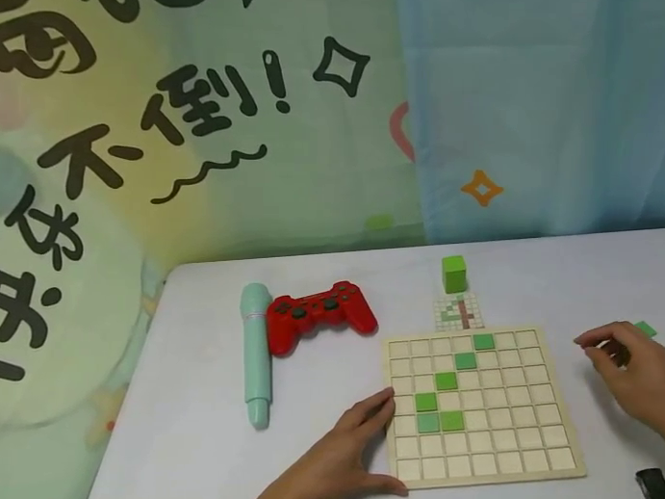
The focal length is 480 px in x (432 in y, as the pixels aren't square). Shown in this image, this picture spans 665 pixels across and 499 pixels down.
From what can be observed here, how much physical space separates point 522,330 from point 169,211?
548 millimetres

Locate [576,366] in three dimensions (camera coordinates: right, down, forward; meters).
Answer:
(0.308, 0.164, 0.560)

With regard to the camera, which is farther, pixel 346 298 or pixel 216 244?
pixel 216 244

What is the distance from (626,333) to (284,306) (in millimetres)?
432

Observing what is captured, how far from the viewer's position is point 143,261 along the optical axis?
2.476 ft

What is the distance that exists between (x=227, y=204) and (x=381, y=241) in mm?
259

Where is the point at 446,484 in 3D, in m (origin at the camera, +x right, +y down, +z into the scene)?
(0.127, 0.293, 0.501)

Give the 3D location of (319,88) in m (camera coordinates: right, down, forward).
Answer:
(-0.014, -0.218, 0.610)

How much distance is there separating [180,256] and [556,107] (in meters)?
0.609

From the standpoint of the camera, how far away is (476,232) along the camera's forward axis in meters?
0.771

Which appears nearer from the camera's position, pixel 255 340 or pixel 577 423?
pixel 577 423

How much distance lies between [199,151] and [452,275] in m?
0.405

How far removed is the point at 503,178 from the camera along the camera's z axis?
68.2cm

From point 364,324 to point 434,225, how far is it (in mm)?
229

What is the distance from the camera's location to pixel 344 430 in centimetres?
51.3

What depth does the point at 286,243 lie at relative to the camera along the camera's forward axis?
2.823 ft

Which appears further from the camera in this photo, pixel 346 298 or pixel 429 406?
pixel 346 298

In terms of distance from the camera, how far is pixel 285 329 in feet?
2.139

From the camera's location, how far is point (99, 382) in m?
0.635

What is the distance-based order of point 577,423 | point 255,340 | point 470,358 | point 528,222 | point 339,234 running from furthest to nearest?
1. point 339,234
2. point 528,222
3. point 255,340
4. point 470,358
5. point 577,423

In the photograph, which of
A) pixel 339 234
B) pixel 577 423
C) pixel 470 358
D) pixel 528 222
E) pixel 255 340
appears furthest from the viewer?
pixel 339 234

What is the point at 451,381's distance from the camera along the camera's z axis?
588 millimetres

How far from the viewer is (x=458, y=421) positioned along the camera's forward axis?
54.7 cm
